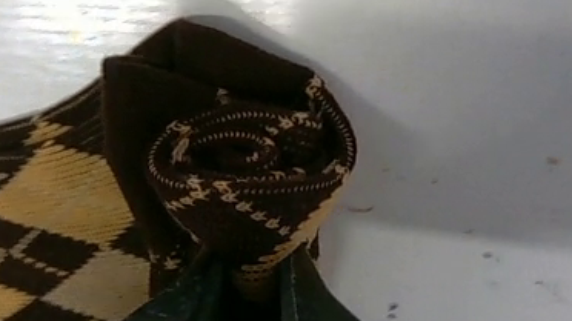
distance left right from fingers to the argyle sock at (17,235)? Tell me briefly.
Best guess: 69 mm to the left.
